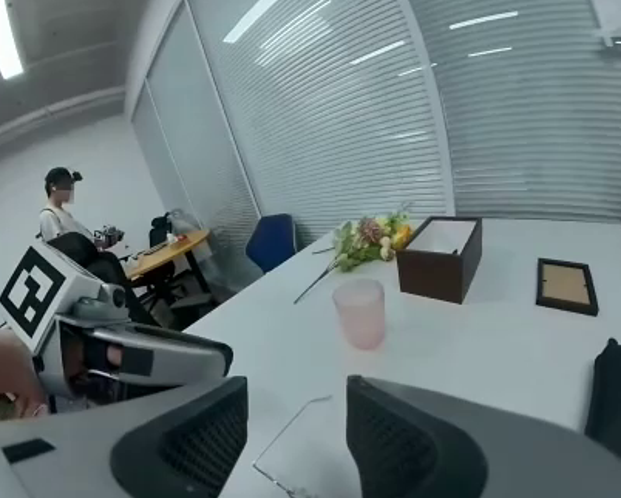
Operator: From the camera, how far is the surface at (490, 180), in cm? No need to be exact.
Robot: roughly 63 cm
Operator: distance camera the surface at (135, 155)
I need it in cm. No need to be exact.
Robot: roughly 260 cm
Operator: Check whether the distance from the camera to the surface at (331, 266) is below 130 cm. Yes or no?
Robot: yes
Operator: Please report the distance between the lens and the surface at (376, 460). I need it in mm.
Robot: roughly 66 mm
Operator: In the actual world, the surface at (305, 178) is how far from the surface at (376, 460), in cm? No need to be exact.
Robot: roughly 114 cm
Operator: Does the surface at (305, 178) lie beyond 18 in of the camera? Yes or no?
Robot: yes
